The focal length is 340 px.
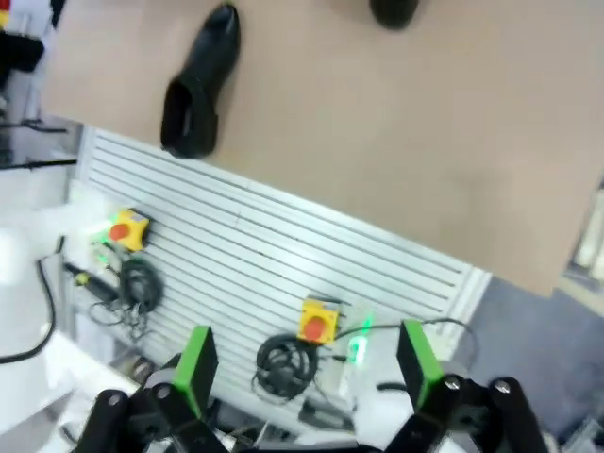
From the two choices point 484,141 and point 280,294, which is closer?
point 484,141

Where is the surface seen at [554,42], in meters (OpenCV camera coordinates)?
(0.401, -0.303, 0.376)

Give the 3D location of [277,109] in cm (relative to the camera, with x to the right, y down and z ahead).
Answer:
(-3.8, -19.5, 51.7)

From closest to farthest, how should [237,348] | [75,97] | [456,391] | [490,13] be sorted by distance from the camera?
[456,391] < [490,13] < [75,97] < [237,348]

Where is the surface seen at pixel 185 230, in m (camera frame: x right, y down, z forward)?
(-0.271, -0.006, 0.767)

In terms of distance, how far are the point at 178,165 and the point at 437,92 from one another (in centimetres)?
56.0

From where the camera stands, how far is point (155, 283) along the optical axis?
0.805 m

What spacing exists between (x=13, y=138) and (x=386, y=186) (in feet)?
9.419

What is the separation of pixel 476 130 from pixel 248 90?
14.24 inches

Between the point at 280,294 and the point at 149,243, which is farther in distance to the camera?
the point at 149,243

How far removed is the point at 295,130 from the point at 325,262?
28.9 cm

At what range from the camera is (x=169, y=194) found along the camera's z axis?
0.758 m

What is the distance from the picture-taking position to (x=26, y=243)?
0.552m

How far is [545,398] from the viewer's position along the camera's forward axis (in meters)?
1.335

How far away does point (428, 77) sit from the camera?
17.69 inches

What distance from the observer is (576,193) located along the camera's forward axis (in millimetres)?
423

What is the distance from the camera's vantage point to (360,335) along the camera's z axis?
0.684 m

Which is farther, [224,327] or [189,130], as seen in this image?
[224,327]

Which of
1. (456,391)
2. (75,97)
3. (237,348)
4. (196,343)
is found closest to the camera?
(456,391)

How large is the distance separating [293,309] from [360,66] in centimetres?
50.5

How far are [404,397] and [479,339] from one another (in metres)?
1.135

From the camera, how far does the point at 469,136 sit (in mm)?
454

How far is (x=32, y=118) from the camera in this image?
171.6cm
